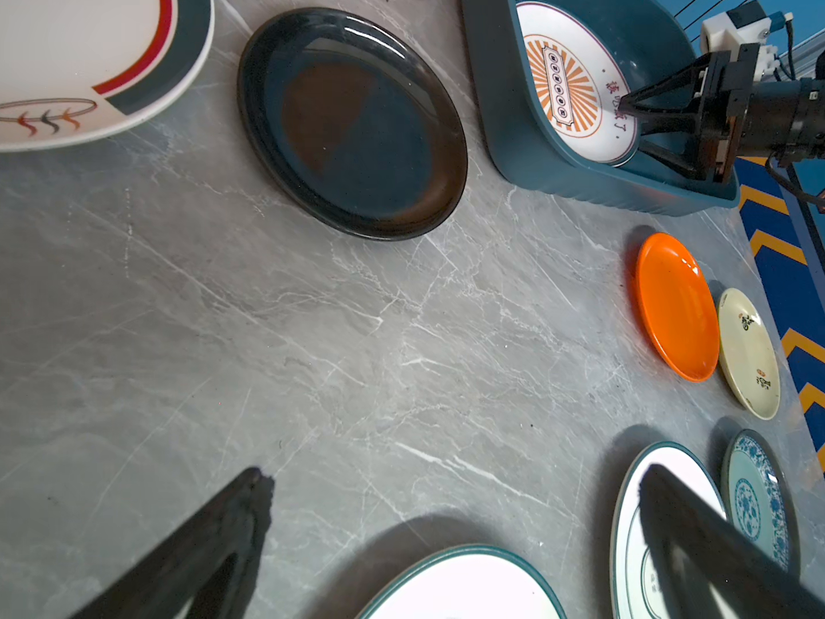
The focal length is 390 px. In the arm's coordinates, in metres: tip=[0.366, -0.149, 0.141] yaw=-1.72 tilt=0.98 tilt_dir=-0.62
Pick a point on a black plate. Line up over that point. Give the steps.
Black plate: pixel (349, 116)
Where the gripper would land: (309, 461)
Gap right in the picture ≈ 0.000 m
Gap up in the picture ≈ 0.197 m
Picture right, in the arm's axes = (cos(yaw), sin(yaw)) = (cos(-1.72), sin(-1.72)) = (-0.149, -0.989)
Picture up, in the arm's axes = (-sin(yaw), cos(yaw)) = (0.989, -0.149)
Move = gap right × picture right + gap up × picture up = 0.000 × (-0.149, -0.989) + 0.197 × (0.989, -0.149) = (0.195, -0.029) m
New position = tip + move = (0.366, -0.149) + (0.195, -0.029) = (0.561, -0.178) m
Distance to move = √(0.195² + (-0.029)²) = 0.197 m
Lined up already (within 0.02 m)? 0.197 ≥ 0.02, so no
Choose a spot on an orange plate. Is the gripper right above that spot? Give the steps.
Orange plate: pixel (677, 307)
Where the gripper would land: (309, 461)
Gap right in the picture ≈ 0.386 m
Gap up in the picture ≈ 0.131 m
Picture right, in the arm's axes = (cos(yaw), sin(yaw)) = (cos(-1.72), sin(-1.72)) = (-0.149, -0.989)
Picture up, in the arm's axes = (-sin(yaw), cos(yaw)) = (0.989, -0.149)
Move = gap right × picture right + gap up × picture up = 0.386 × (-0.149, -0.989) + 0.131 × (0.989, -0.149) = (0.072, -0.401) m
New position = tip + move = (0.366, -0.149) + (0.072, -0.401) = (0.438, -0.550) m
Distance to move = √(0.072² + (-0.401)²) = 0.407 m
Lined up (within 0.02 m)? 0.407 ≥ 0.02, so no
